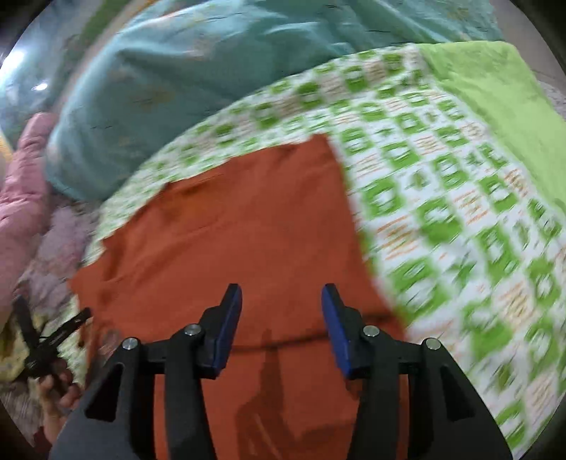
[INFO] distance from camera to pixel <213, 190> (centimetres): 31.8
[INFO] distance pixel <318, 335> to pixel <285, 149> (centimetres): 21.0
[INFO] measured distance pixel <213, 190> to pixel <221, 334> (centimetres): 27.3
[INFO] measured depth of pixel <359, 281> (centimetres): 13.7
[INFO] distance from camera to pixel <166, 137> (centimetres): 39.2
